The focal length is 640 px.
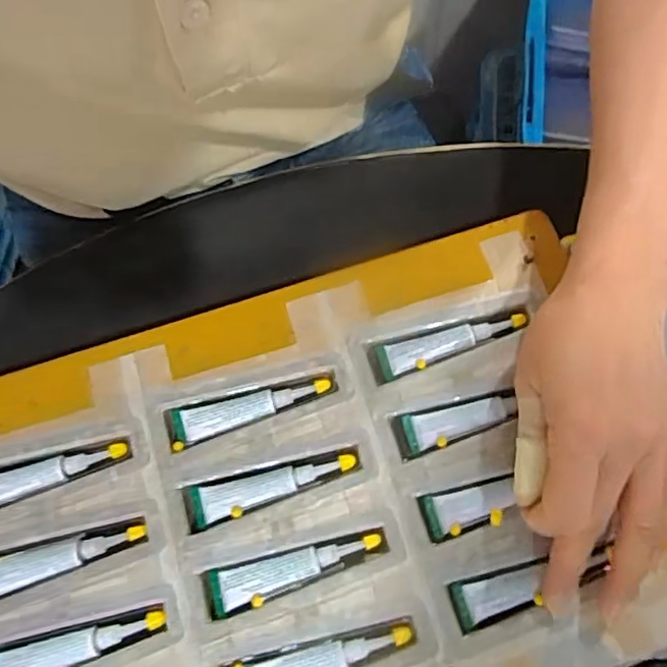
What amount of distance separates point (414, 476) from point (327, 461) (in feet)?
0.151

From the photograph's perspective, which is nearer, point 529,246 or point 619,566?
point 619,566

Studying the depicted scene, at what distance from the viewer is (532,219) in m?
0.364

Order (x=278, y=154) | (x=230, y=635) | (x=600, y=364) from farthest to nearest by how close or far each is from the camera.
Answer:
(x=278, y=154), (x=230, y=635), (x=600, y=364)

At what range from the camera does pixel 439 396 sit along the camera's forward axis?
1.121 feet

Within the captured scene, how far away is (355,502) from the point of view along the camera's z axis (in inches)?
12.97

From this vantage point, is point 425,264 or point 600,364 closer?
point 600,364

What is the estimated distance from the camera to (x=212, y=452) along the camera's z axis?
0.338 m

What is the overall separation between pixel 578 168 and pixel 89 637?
38.1 centimetres

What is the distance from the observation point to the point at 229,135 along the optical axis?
13.57 inches

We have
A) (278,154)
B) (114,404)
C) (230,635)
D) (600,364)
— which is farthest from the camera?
(278,154)

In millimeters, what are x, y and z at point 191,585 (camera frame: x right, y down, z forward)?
(-68, 121, 325)

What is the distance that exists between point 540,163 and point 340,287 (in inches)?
6.44

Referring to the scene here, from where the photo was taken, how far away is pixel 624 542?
0.293 metres

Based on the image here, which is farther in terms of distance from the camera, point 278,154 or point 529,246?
point 278,154

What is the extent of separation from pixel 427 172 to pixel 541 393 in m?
0.189

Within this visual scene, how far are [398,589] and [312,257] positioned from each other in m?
0.190

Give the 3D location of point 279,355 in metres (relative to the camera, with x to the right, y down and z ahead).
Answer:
(-0.028, 0.010, 0.352)

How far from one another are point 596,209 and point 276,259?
7.39 inches

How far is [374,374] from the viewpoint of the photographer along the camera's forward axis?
0.348m

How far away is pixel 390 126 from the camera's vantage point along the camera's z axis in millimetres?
492

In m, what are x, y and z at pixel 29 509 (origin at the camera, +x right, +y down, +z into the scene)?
(-0.153, 0.087, 0.339)

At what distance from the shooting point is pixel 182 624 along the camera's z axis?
320mm
